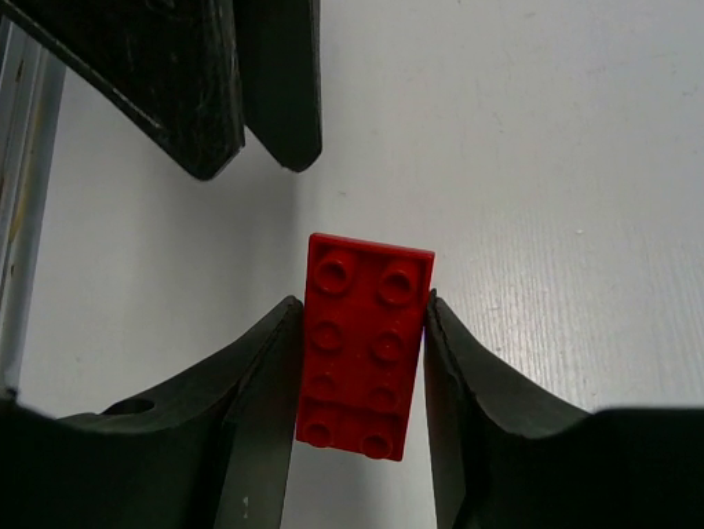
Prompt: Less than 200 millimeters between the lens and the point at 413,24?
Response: no

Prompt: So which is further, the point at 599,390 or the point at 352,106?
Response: the point at 352,106

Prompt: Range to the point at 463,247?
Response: 333 millimeters

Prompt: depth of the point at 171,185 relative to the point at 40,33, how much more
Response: 254 millimeters

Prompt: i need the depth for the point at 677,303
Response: 307 millimeters

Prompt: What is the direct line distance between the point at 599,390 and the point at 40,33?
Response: 301 millimeters

